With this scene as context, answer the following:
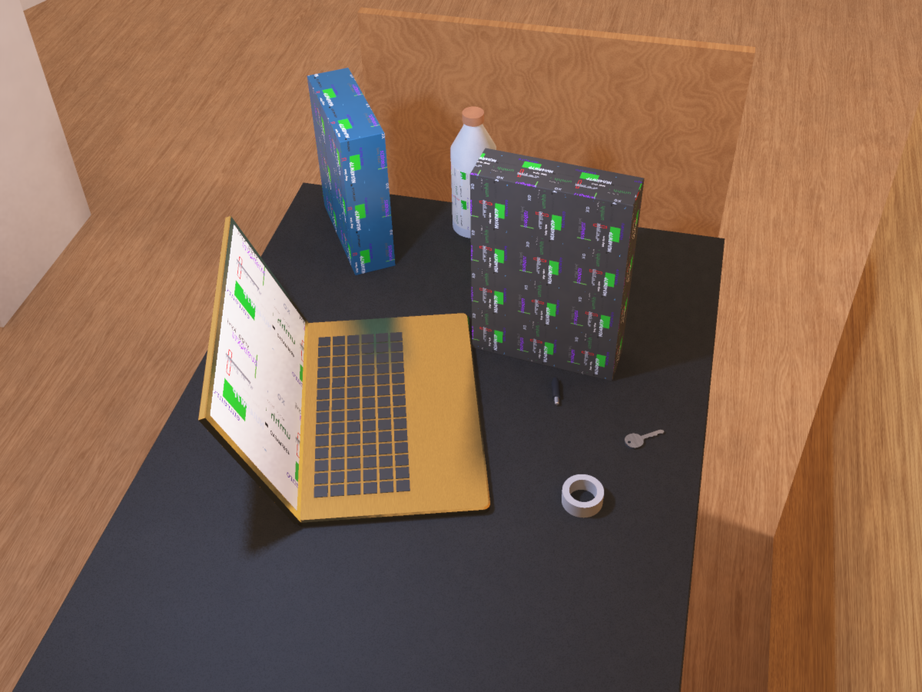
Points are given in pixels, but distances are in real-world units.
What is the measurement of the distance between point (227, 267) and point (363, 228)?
27.4 centimetres

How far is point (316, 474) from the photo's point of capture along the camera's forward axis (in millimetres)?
1235

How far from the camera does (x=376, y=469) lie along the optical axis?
48.77 inches

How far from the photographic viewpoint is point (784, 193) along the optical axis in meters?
2.795

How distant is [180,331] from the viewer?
8.080ft

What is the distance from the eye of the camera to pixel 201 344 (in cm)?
243.1

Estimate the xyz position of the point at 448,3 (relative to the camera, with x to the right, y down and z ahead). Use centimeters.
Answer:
(-4.3, -116.1, 357.1)

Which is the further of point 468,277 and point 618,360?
point 468,277

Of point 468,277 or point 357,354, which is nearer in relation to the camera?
point 357,354

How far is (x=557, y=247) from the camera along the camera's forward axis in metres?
1.228

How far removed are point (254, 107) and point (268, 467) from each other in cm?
219.0

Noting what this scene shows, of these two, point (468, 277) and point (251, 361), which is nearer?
point (251, 361)

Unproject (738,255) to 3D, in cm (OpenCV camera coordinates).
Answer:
(69.1, -22.5, 262.0)

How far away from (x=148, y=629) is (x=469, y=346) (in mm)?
527

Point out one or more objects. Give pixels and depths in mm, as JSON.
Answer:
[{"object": "box", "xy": [353, 169], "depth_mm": 1378}, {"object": "laptop", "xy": [341, 404], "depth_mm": 1312}]

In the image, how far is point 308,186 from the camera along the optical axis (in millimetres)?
1655

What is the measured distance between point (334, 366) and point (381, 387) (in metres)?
0.074

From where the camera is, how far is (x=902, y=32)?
3.381 meters
